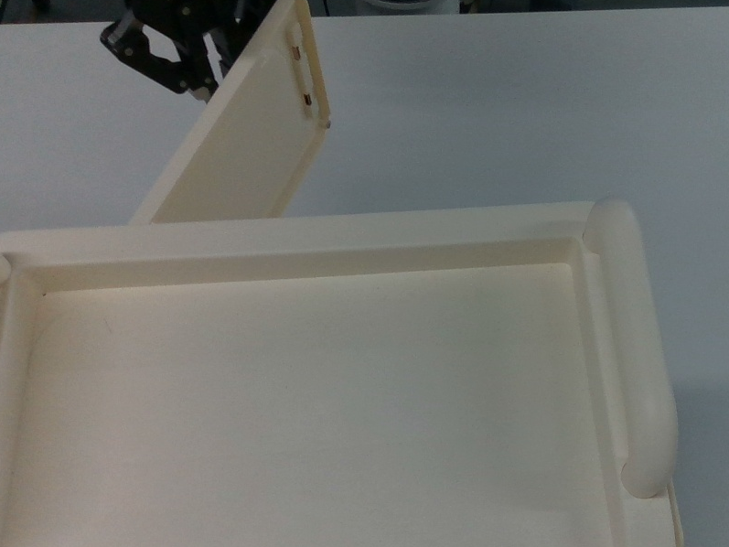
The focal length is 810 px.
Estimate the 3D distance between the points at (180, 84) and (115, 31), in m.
0.054
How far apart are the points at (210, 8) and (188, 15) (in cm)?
2.1
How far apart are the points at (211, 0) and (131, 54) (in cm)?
6.4
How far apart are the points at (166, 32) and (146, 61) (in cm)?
2.3
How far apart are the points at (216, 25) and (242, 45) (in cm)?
2.7
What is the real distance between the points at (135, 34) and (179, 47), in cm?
3.5
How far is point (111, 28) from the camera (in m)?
0.536
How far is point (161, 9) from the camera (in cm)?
53.0
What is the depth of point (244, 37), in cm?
59.4
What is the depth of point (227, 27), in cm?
56.2
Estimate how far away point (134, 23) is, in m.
0.531
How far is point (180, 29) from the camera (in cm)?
54.3
